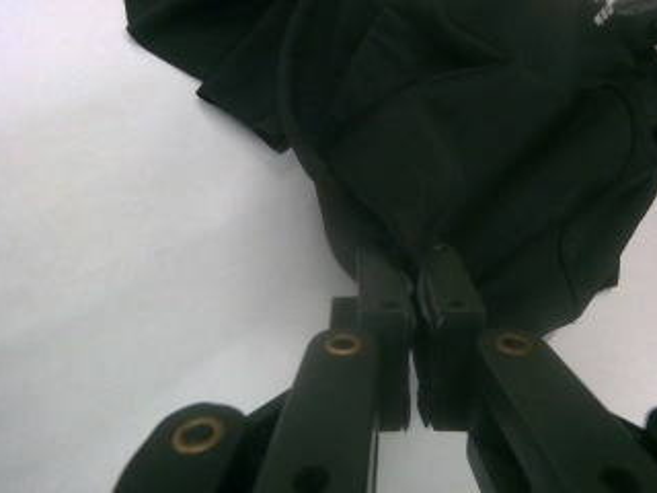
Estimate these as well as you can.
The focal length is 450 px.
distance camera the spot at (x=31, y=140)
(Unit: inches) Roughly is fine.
Approximately 6 in.
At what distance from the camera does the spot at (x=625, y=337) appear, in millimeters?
It's 181 mm away.
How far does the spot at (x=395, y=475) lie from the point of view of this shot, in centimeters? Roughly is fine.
Maybe 14 cm.
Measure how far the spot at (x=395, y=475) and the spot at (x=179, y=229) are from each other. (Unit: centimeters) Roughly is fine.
About 11 cm, straight-line.
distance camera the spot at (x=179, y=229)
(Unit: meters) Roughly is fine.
Its depth is about 0.16 m.
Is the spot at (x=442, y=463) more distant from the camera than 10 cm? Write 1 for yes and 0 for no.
1
